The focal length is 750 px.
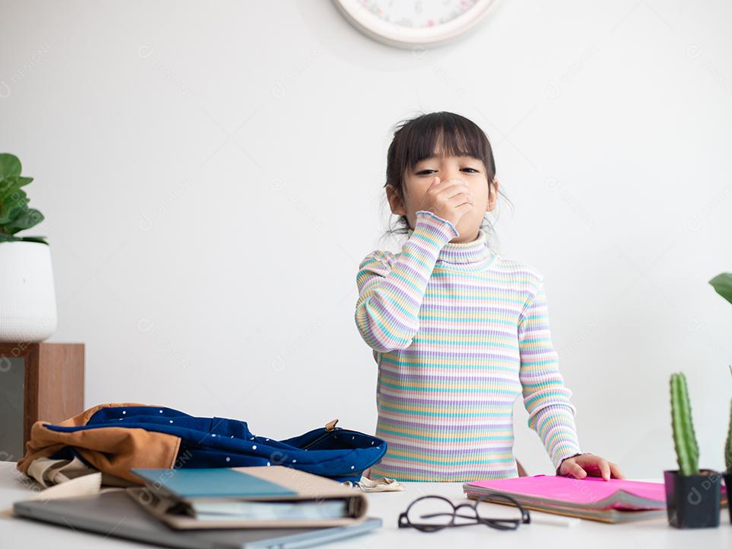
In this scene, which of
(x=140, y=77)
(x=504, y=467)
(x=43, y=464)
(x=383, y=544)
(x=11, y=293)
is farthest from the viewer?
(x=140, y=77)

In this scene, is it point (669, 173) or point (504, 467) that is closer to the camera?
point (504, 467)

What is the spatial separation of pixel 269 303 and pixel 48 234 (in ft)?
1.80

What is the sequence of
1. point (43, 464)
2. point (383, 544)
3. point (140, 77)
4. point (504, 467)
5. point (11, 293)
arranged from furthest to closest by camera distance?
point (140, 77), point (11, 293), point (504, 467), point (43, 464), point (383, 544)

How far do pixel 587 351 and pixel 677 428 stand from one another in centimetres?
129

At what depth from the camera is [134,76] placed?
1827 mm

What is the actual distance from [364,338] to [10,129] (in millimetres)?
1196

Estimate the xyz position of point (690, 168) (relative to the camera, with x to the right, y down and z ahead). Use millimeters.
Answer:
(839, -275, 1935)

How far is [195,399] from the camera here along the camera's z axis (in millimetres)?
1776

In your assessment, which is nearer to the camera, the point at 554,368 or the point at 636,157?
the point at 554,368

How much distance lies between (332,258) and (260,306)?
21 centimetres

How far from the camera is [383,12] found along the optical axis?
184 cm

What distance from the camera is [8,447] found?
1.51 meters

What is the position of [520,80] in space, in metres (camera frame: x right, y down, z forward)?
(0.39, -0.49, 1.91)

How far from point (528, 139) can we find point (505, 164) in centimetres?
9

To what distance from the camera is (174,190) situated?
1.81 metres

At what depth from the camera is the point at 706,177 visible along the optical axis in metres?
1.94

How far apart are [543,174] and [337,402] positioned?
2.51ft

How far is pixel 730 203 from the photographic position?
194cm

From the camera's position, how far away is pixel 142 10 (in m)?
1.83

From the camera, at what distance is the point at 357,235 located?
6.08ft

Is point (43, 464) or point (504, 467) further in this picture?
point (504, 467)

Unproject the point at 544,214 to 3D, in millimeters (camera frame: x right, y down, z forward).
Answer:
(447, -150, 1880)
